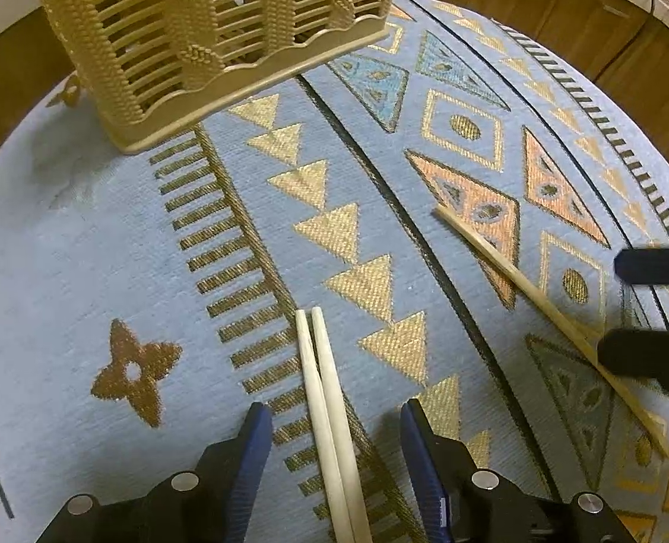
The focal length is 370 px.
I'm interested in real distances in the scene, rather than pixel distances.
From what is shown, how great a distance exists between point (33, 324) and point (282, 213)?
0.412 ft

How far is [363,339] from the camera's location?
131mm

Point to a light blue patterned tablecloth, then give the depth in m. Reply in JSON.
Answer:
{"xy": [53, 285], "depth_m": 0.130}

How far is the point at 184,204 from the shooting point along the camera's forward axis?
0.147 metres

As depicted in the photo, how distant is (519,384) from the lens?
0.129 metres

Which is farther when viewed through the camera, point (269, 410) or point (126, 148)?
point (126, 148)

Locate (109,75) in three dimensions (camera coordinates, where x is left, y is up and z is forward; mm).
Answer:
(91, 85, 114)

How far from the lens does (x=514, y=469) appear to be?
11.5 cm

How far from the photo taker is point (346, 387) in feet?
0.407

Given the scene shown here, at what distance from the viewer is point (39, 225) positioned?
5.52 inches

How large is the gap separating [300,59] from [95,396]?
191 millimetres

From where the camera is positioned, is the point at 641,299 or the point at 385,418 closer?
the point at 385,418

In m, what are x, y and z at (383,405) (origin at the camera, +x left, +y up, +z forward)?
(-0.018, -0.047, 0.122)

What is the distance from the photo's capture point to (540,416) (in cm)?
12.4

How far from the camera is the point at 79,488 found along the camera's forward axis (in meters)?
0.100

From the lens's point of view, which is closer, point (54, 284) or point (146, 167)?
point (54, 284)

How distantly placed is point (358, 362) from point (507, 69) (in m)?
0.226

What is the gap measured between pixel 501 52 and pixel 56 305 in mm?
315
